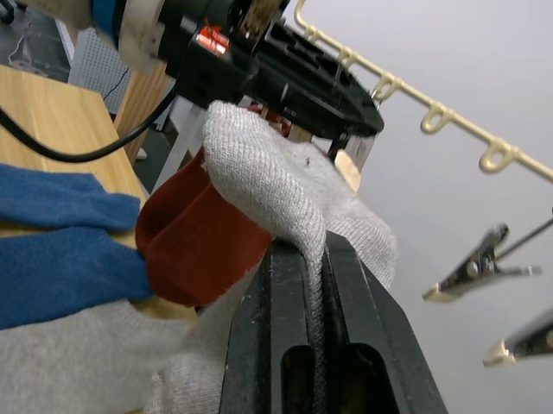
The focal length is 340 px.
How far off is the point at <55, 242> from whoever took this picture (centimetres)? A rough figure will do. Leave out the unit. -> 34
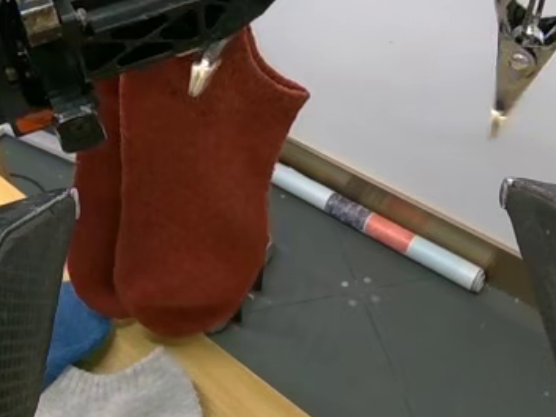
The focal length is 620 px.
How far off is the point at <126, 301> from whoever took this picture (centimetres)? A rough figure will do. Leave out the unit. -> 33
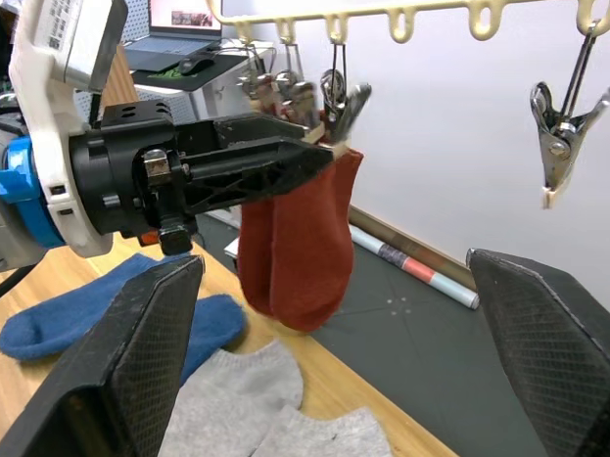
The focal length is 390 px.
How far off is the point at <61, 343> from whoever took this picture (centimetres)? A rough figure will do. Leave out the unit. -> 33
